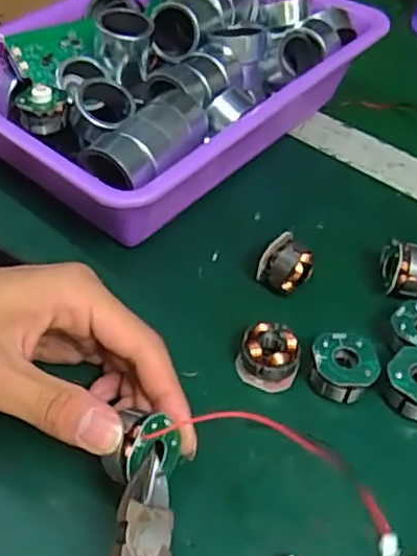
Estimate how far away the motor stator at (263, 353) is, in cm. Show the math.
Opposite edges: (267, 322), (267, 393)
Actual span ~ 3.7 cm
Apparent span = 393 - 322 = 71 px
Focal length ~ 640 px
Distance from the camera = focal length * actual span / apparent span = 640 * 3.7 / 71 = 33.4 cm
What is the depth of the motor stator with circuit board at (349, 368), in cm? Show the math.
Opposite edges: (309, 369), (381, 369)
Actual span ~ 3.7 cm
Apparent span = 381 - 309 = 72 px
Distance from the camera = focal length * actual span / apparent span = 640 * 3.7 / 72 = 32.9 cm
